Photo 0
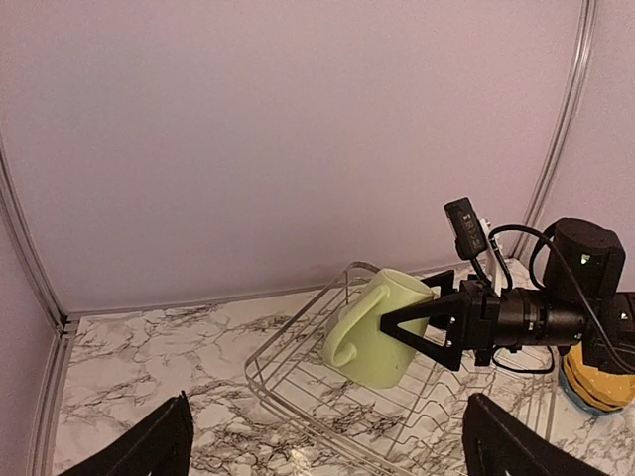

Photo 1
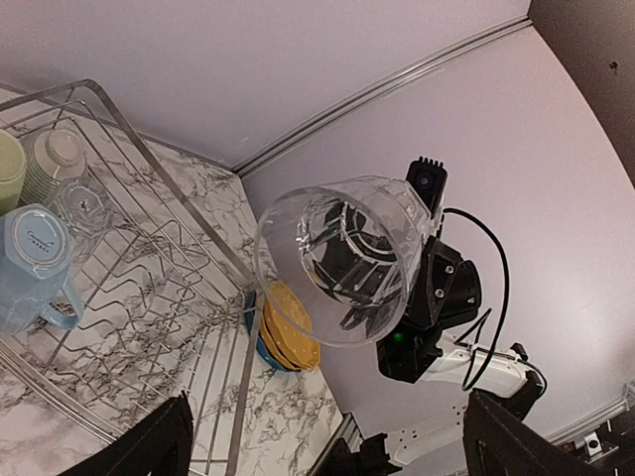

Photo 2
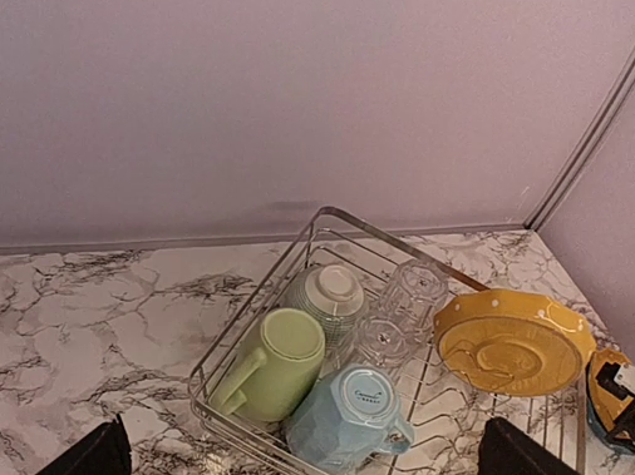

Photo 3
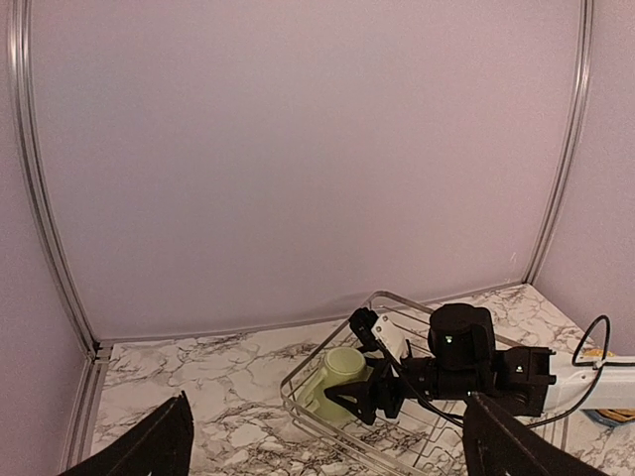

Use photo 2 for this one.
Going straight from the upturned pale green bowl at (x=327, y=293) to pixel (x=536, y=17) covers 0.49 m.
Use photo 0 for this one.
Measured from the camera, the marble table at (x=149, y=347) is 0.52 m away.
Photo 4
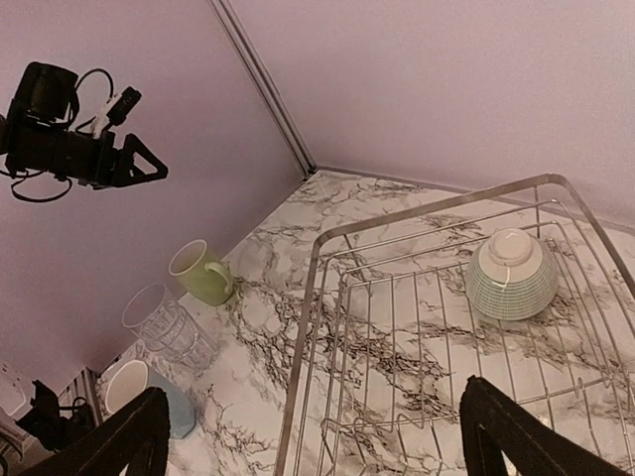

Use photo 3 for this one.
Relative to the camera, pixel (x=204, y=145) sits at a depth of 0.51 m.
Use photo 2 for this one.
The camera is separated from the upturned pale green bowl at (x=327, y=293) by 0.47 m.
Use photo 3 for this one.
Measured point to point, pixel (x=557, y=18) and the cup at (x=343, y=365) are 0.90 m apart.
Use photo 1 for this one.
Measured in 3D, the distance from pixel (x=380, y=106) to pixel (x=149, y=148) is 0.57 m.
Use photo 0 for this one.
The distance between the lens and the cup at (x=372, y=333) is 0.30 m.
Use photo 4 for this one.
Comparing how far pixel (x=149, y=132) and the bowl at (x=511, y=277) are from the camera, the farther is pixel (x=149, y=132).
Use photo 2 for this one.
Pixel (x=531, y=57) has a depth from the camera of 0.56 m.
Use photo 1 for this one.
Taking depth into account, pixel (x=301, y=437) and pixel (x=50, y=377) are 0.47 m apart.
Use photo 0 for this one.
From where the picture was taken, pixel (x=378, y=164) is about 0.61 m away.
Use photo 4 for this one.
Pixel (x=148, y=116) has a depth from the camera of 0.60 m.
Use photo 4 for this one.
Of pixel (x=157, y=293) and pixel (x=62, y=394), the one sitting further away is pixel (x=62, y=394).
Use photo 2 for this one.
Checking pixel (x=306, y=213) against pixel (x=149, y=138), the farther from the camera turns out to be pixel (x=306, y=213).
